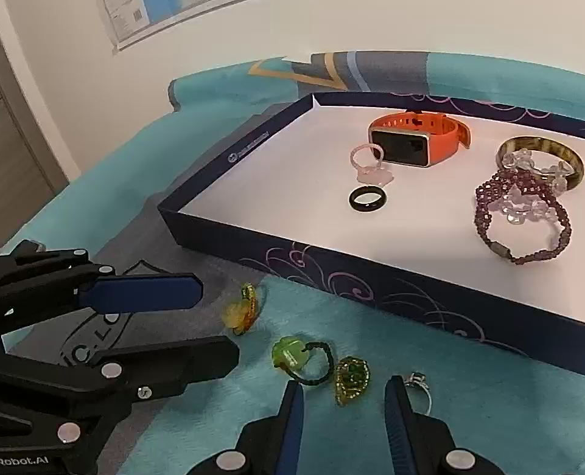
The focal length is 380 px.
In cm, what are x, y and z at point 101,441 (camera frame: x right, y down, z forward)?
(-5.9, 5.7, 8.9)

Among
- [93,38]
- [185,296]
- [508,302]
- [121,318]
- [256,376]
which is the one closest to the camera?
[508,302]

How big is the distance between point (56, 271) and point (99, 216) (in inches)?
7.62

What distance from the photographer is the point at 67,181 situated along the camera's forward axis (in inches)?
50.19

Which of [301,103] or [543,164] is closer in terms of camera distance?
[543,164]

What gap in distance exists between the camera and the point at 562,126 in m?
0.207

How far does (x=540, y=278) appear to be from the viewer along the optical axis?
0.147m

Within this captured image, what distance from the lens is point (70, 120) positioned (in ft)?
3.415

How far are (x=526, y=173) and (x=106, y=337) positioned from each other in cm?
26.1

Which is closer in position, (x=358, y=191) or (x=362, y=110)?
(x=358, y=191)

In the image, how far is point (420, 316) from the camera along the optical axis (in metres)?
0.146

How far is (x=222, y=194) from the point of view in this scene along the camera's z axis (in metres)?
0.266

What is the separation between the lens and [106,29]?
0.629m

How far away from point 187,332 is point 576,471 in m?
0.187

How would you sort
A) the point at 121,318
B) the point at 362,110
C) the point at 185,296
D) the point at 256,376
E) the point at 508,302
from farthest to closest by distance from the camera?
the point at 362,110, the point at 121,318, the point at 185,296, the point at 256,376, the point at 508,302

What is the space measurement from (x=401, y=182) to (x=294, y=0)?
0.303 meters

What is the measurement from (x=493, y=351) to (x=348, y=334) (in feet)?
0.207

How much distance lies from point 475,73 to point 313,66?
187 millimetres

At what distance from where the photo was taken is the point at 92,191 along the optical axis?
1.312ft

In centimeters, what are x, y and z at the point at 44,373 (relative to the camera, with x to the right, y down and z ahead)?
(-7.9, 3.8, 9.3)

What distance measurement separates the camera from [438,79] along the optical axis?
323mm

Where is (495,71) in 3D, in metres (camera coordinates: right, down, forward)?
(0.178, -0.163, 0.285)

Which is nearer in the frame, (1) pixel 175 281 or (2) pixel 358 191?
(1) pixel 175 281
